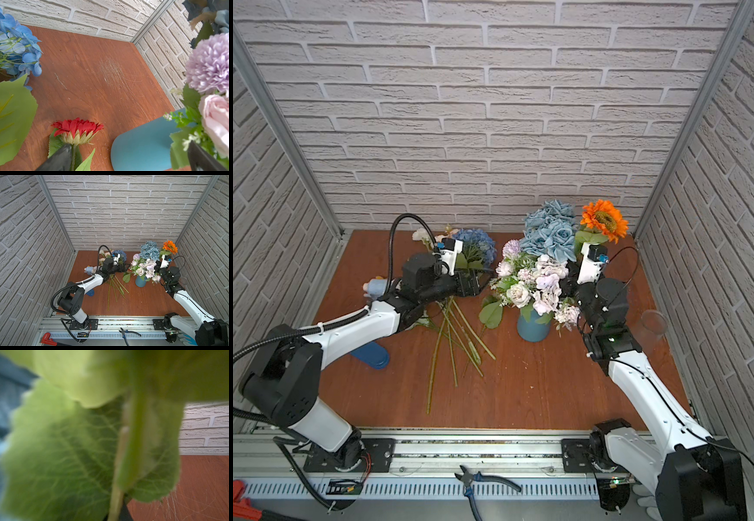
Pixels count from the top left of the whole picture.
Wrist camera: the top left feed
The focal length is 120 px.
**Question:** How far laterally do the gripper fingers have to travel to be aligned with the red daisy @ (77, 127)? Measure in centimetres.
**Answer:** 9.4 cm left, more or less.

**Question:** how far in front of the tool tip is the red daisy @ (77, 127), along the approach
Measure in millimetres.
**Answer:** About 97 mm.

